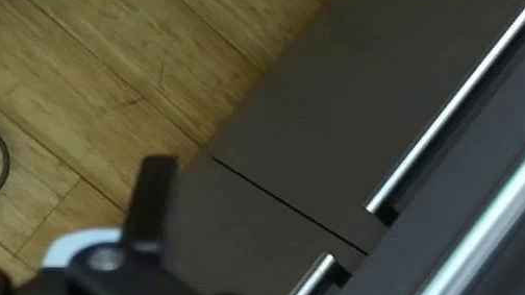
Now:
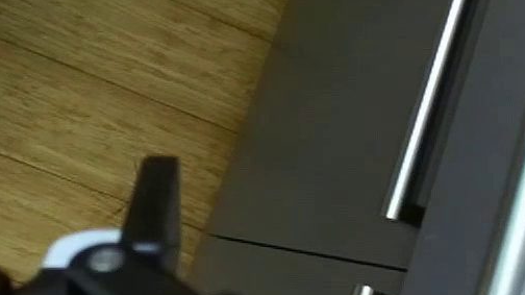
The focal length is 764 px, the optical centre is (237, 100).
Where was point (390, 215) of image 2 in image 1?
[369, 208]
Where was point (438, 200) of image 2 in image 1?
[411, 212]
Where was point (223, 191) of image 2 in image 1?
[232, 120]
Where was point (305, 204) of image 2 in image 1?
[302, 164]
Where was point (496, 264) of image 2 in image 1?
[431, 279]
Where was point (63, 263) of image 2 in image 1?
on the gripper
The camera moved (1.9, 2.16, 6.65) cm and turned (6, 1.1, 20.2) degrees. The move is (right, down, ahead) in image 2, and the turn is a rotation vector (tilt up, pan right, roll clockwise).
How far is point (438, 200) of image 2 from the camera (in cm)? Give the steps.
In image 1: (411, 212)
Lens distortion: small
With the camera's turn undone = (411, 212) rotated by (-6, -1.1, -20.2) degrees = (441, 227)
Shift in y = 227 − 200 = 27 px
Pixels from centre = 227 − 100 = 127 px
Depth = (focal length × move down − pixels from centre × move ahead) / shift = (764 × 2.16 − 127 × 6.65) / 27 = (1650.24 − 844.55) / 27 = 805.69 / 27 = 29.8 cm
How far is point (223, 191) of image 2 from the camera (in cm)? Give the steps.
In image 1: (232, 120)
Lens distortion: small
With the camera's turn undone = (232, 120) rotated by (-6, -1.1, -20.2) degrees = (239, 202)
Shift in x = 239 − 223 = 16 px
Pixels from centre = 239 − 237 = 2 px
Depth = (focal length × move right − pixels from centre × move ahead) / shift = (764 × 1.9 − 2 × 6.65) / 16 = (1451.6 − 13.3) / 16 = 1438.3 / 16 = 89.9 cm
